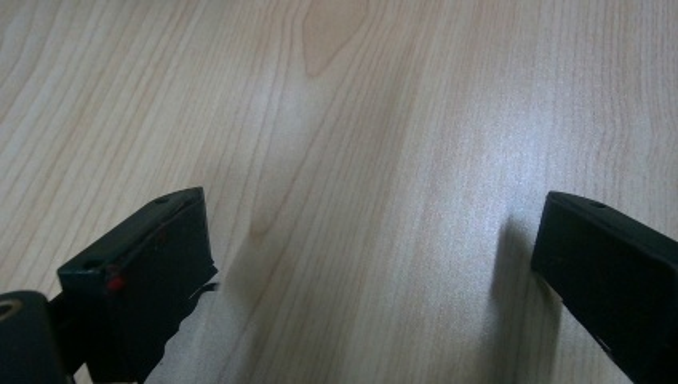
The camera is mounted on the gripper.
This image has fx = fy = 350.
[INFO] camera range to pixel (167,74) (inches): 5
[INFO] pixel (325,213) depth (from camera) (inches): 4
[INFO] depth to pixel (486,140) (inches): 4
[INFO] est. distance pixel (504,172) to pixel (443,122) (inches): 1
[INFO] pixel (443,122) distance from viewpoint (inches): 5
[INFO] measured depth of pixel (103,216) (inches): 4
